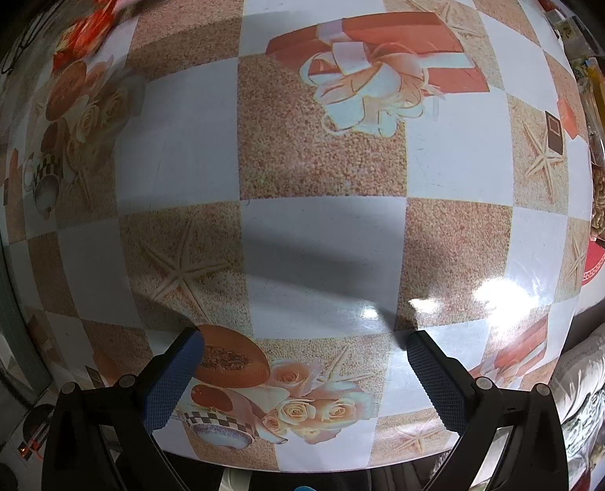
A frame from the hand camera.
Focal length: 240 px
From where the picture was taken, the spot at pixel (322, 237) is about 10 cm away.
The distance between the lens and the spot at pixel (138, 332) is 11 cm.
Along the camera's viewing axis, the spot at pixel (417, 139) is 9 cm out.
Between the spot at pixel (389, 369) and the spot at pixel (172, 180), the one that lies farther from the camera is the spot at pixel (389, 369).
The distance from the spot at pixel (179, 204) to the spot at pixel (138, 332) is 8 cm.
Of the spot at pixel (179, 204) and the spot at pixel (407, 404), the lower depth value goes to the spot at pixel (179, 204).
